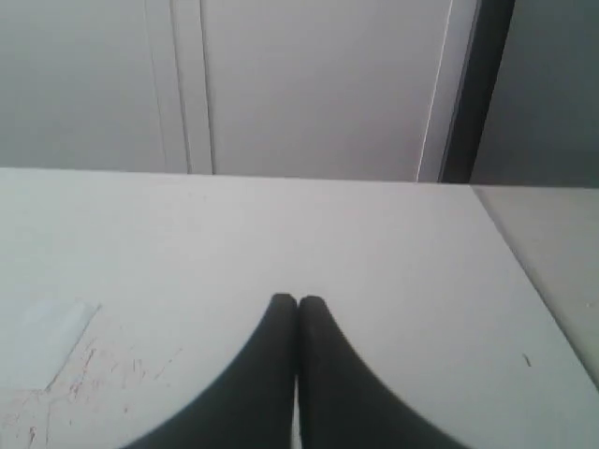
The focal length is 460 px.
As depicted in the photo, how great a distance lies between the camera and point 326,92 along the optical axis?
0.80 metres

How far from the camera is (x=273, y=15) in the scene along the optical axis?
29.20 inches

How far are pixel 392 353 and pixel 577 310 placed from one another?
22.4cm

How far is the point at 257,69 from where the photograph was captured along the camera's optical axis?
0.79 metres

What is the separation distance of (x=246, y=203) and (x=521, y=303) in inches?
14.56

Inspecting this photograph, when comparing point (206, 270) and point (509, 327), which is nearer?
point (509, 327)

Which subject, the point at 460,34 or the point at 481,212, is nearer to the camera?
the point at 481,212

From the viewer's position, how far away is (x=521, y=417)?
385mm

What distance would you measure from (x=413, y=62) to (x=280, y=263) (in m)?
0.44

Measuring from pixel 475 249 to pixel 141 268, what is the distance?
406 millimetres

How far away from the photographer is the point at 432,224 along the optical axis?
0.63 m

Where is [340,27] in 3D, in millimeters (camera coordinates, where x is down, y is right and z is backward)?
(-289, 69, -750)

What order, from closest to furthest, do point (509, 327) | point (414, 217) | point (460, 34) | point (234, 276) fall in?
1. point (509, 327)
2. point (234, 276)
3. point (414, 217)
4. point (460, 34)

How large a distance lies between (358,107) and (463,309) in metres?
0.44

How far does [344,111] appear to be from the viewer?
0.82 m

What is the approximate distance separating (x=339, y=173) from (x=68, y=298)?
0.53 m

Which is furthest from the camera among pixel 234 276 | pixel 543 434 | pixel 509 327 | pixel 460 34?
pixel 460 34

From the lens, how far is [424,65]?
30.70 inches

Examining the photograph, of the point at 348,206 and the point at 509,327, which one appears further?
the point at 348,206

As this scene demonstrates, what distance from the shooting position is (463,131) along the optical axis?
0.83 m

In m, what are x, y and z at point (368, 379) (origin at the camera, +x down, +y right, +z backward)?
(0.027, 0.011, -0.073)

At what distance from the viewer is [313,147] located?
856mm

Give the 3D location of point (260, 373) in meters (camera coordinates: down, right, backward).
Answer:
(0.028, -0.006, -0.076)
